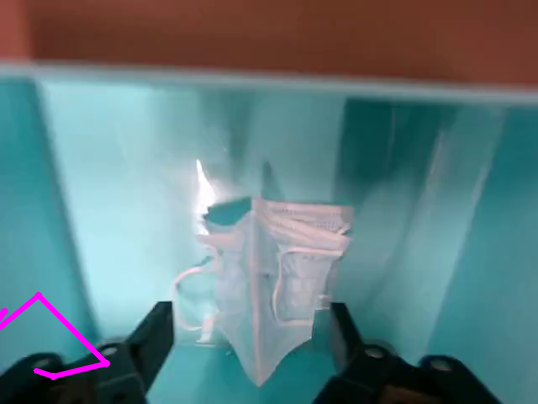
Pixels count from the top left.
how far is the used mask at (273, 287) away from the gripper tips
about 3.8 inches
